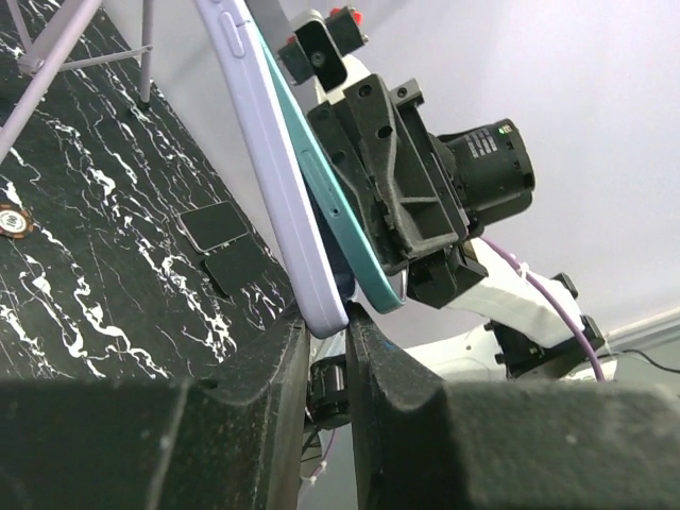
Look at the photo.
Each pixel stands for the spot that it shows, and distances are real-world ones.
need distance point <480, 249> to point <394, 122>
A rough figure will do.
21cm
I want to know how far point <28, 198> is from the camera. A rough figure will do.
46cm
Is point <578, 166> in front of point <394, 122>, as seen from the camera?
nope
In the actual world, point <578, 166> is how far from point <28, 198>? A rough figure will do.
76cm
